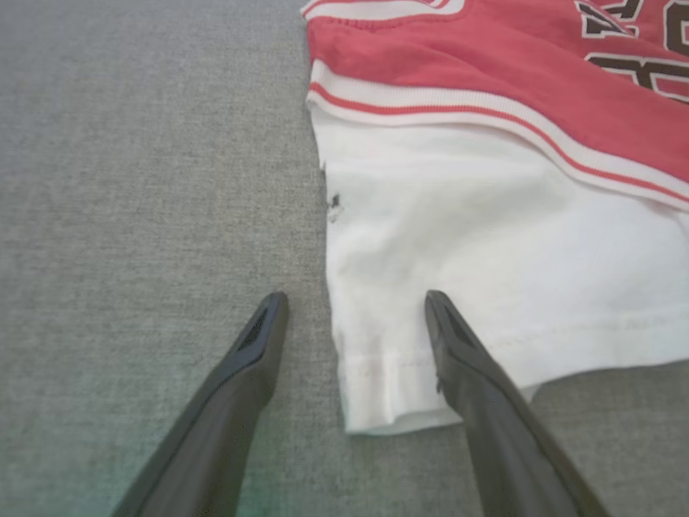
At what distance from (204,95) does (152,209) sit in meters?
0.06

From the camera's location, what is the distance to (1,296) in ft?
0.30

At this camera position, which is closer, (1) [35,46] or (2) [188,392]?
(2) [188,392]

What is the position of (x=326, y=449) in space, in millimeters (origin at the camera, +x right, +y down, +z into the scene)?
(-5, 47, 84)

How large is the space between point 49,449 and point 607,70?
251 mm

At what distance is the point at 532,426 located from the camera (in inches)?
2.44

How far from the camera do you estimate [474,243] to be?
0.373ft

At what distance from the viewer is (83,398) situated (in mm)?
83

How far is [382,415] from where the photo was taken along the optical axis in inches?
3.40

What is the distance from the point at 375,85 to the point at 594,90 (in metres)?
0.10

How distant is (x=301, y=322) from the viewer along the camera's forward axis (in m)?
0.10

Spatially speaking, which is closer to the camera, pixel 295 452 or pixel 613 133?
pixel 295 452

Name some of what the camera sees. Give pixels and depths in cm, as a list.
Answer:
- white sleeve (504, 250): 11.3 cm

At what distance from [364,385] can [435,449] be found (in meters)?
0.03

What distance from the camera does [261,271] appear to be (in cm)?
10.4

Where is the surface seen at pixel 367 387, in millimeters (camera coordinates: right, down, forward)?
(6, 33, 89)

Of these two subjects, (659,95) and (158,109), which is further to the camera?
(659,95)

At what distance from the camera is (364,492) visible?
8.1 centimetres
